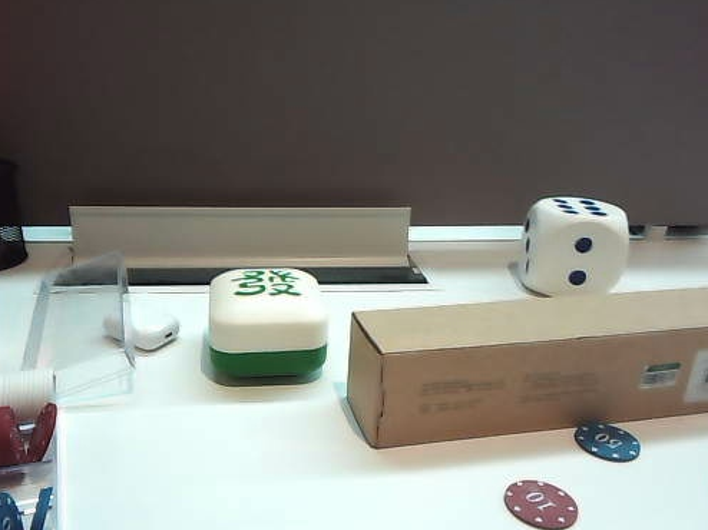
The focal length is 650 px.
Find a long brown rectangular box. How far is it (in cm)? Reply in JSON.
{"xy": [529, 364], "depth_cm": 40.3}
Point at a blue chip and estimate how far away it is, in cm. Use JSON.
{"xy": [605, 440], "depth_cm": 41.5}
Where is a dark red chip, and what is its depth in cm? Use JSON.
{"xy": [538, 503], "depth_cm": 36.0}
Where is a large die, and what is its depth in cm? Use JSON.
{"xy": [576, 238], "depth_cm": 60.1}
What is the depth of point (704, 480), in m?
0.384
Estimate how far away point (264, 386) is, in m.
0.471
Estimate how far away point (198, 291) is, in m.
0.632
